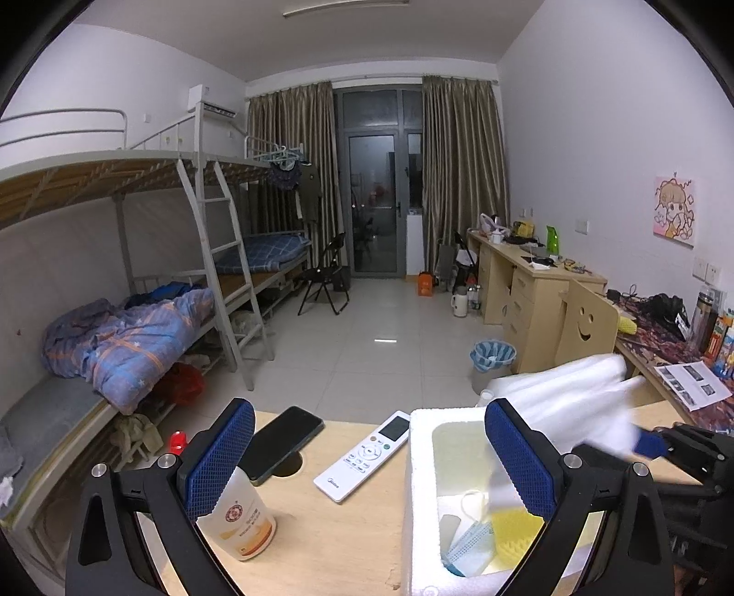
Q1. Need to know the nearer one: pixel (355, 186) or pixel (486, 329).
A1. That's pixel (486, 329).

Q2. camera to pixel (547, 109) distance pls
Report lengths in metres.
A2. 1.56m.

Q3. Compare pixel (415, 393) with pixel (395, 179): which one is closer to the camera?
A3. Pixel (415, 393) sits closer.

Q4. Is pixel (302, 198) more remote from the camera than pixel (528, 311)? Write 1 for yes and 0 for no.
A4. 1

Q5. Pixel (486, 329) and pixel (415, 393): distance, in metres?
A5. Roughly 1.10m.

